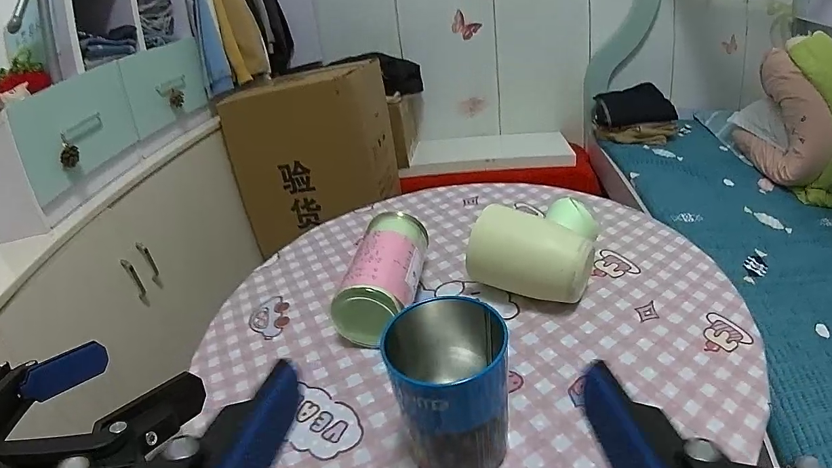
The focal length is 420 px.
Along the viewing direction, how far away is the blue metal cup at pixel (449, 389)? No need to be exact. Tell me briefly. I'd estimate 19 cm.
The cream cup at pixel (530, 253) — how wide is it in reality? No need to be exact. Tell me briefly. I'd estimate 7 cm.
depth from camera for the cardboard box
No need to be exact. Tell me briefly. I'd say 111 cm.
From where this photo was taken, how far away is the cream cup at pixel (530, 253)? No need to be exact. Tell me briefly. 35 cm, roughly.
